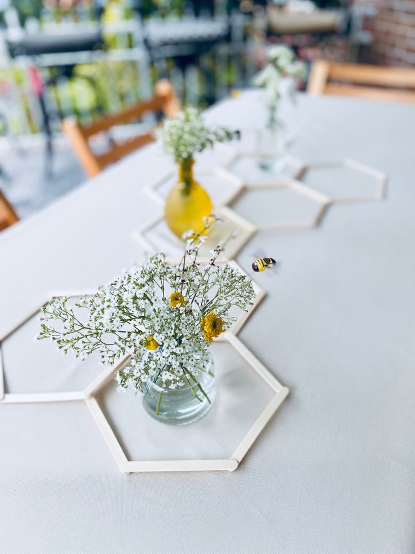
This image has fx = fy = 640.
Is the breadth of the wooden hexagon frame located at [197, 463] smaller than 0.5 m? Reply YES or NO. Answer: YES
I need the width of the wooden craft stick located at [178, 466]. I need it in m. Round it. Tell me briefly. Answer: The wooden craft stick located at [178, 466] measures 0.01 m across.
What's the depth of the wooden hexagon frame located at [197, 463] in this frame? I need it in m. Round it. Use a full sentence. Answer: The wooden hexagon frame located at [197, 463] is at a depth of 0.63 m.
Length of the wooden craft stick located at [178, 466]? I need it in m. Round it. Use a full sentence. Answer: From one end to the other, the wooden craft stick located at [178, 466] is roughly 0.12 m.
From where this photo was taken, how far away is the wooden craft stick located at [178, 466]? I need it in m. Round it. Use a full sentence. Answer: The wooden craft stick located at [178, 466] sits 0.63 m from the camera.
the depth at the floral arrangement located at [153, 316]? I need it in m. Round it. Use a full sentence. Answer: The camera is separated from the floral arrangement located at [153, 316] by 0.58 m.
